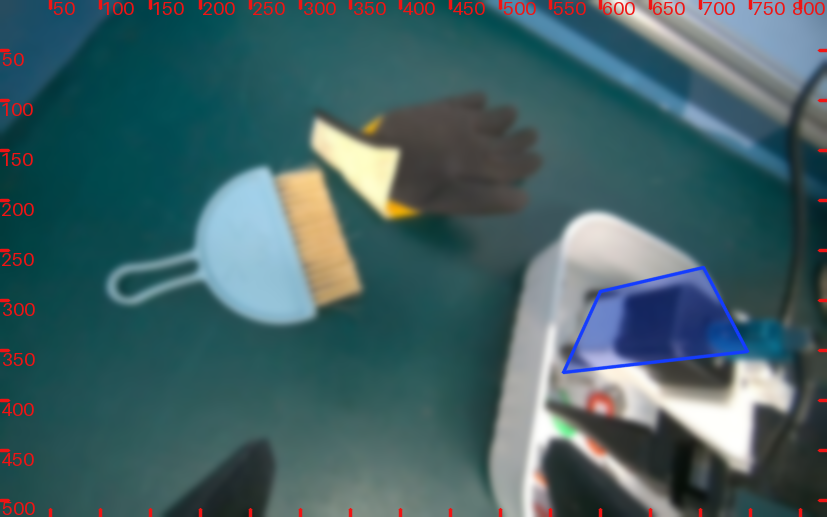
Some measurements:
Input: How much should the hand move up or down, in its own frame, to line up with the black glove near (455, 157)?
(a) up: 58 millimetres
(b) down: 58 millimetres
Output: (a) up: 58 millimetres
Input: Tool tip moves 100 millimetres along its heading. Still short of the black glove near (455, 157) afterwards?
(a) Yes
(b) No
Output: (a) Yes
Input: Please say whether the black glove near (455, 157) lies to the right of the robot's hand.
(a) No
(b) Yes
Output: (b) Yes
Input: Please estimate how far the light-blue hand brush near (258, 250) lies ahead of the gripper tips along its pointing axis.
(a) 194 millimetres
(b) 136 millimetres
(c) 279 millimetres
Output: (b) 136 millimetres
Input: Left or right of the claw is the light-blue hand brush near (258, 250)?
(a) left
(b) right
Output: (a) left
